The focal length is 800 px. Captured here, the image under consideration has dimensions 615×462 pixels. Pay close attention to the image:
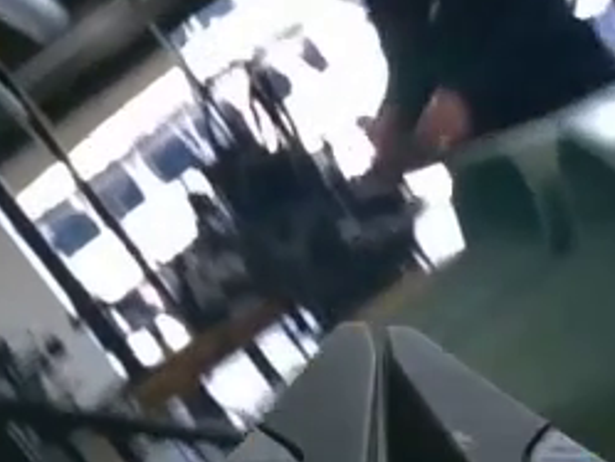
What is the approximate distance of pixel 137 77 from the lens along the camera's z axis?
4246 millimetres

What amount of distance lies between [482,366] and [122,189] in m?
3.71

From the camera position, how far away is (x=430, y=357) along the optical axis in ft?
0.30

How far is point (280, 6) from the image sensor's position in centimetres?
422.7

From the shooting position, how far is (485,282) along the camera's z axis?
31.6 cm

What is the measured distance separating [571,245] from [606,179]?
0.092ft

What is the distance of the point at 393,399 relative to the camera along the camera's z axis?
3.58 inches

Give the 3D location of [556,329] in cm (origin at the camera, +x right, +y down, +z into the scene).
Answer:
(7.5, 3.0, 24.1)

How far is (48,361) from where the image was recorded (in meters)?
2.30

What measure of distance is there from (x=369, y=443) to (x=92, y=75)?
4400mm

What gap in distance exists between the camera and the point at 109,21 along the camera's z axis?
4.24 metres

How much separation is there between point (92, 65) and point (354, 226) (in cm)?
387.1

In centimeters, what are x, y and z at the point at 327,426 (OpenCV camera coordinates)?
(0.2, 1.8, 7.6)

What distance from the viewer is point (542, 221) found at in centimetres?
30.3

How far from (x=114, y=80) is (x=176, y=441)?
3.67m

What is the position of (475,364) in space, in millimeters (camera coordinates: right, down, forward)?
(54, 43, 259)

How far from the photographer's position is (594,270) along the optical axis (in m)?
0.26

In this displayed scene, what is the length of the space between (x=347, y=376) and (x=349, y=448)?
0.68 inches
